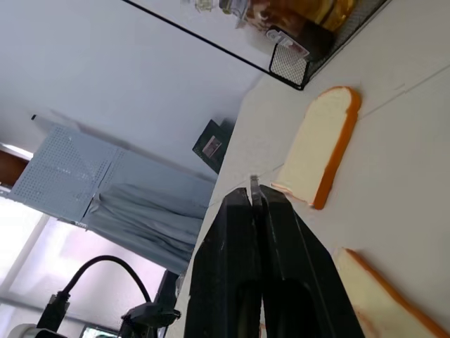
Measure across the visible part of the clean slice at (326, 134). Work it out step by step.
Real size ≈ 12.9 cm
Endpoints: (296, 198), (349, 87)
Apparent size = √((349 - 296)² + (198 - 87)²) = 123 px
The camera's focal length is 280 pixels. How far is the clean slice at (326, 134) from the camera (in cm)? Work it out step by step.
Distance from the camera = focal length × real size / apparent size = 280 × 12.9 / 123 = 29.4 cm
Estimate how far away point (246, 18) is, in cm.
41.2
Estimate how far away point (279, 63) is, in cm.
44.3
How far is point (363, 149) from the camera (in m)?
0.248
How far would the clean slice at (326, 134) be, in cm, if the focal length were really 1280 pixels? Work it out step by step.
Distance from the camera = focal length × real size / apparent size = 1280 × 12.9 / 123 = 134.2 cm
